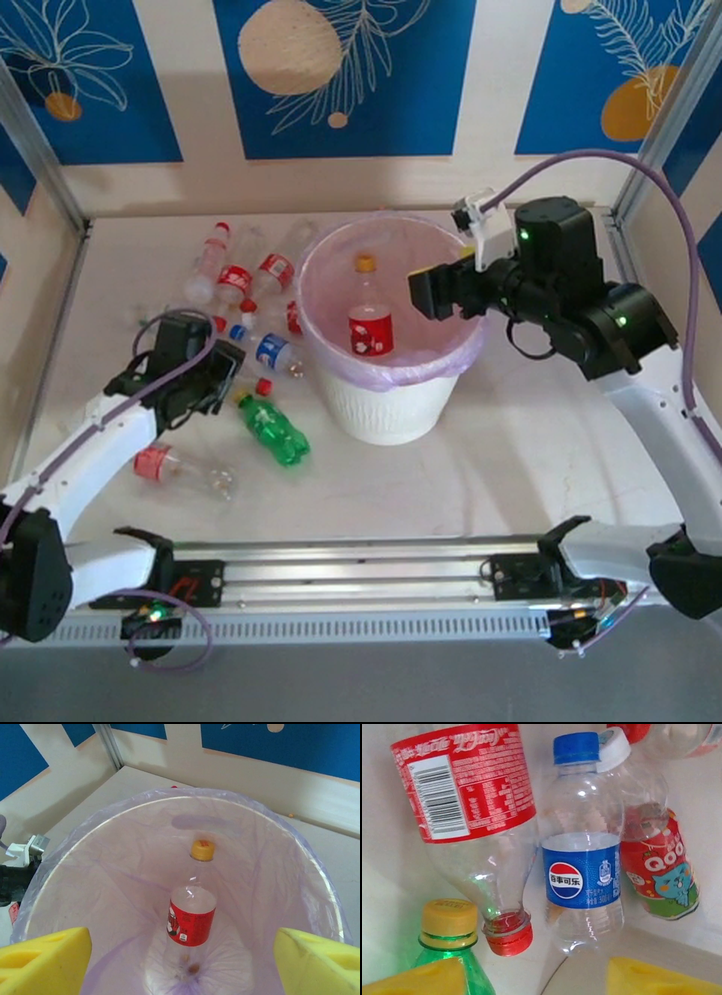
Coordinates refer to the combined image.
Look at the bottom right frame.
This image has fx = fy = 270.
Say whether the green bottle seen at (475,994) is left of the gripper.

Yes

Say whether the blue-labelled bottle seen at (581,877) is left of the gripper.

No

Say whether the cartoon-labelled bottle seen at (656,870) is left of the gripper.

No

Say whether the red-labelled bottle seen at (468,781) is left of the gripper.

Yes

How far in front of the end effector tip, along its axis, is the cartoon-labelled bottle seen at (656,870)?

Estimated 14.8 cm.

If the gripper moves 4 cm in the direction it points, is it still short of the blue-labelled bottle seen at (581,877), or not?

Yes

